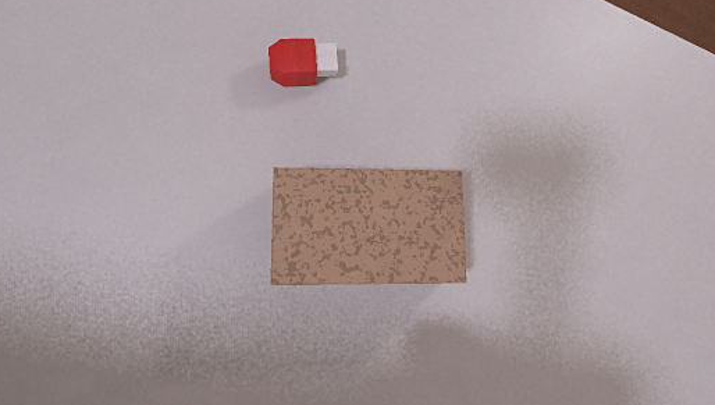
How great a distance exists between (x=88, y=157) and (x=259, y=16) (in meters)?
0.107

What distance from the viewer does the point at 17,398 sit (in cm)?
23.3

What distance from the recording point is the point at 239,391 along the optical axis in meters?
0.242

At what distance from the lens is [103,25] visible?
0.258 meters

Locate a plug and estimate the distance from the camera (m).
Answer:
(301,61), 0.246 m

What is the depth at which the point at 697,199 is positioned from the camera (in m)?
0.280

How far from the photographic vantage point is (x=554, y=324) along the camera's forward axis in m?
0.262

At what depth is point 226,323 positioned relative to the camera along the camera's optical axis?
0.246 meters

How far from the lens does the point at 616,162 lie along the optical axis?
0.277 m

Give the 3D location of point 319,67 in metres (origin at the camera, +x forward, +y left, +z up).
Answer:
(0.250, 0.018, 0.065)

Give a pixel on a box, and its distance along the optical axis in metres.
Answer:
[367,227], 0.218 metres

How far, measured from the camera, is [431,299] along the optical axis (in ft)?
0.844

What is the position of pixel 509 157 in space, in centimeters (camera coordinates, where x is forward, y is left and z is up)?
(27.1, -8.0, 2.4)
